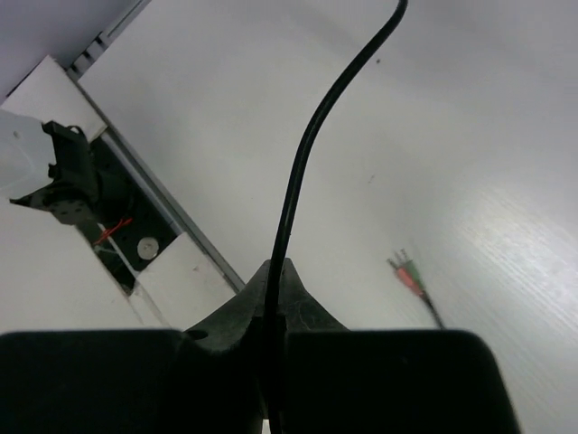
(1) Distance of the point at (353, 217) from camera < 20 centimeters? Answer yes or no.
Solution: no
(2) Compare the point at (530, 137) with the point at (63, 119): which one is closer to the camera? Tell me briefly.
Solution: The point at (530, 137) is closest.
(3) Guess how far the point at (404, 321) is from the lens. Tell me briefly.
Solution: About 36.3 centimeters from the camera.
(4) Say the depth of the point at (77, 66). Tell me briefly.
Solution: The camera is 55.8 centimeters from the point at (77, 66).
(5) is the point at (503, 276) nearer to camera compared to the point at (287, 62)
Answer yes or no.
Solution: yes
